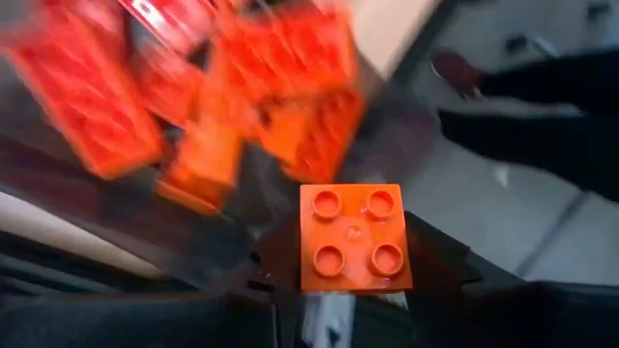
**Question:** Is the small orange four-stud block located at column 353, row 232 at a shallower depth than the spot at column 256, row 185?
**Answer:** Yes

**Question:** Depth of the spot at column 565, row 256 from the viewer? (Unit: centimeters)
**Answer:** Approx. 142.9 centimeters

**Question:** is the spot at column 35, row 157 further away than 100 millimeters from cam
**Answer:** Yes

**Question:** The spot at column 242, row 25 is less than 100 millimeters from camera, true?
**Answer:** No

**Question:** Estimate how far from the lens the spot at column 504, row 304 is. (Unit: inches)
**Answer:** Approx. 1.8 inches

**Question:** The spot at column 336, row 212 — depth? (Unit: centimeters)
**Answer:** Approx. 8.7 centimeters

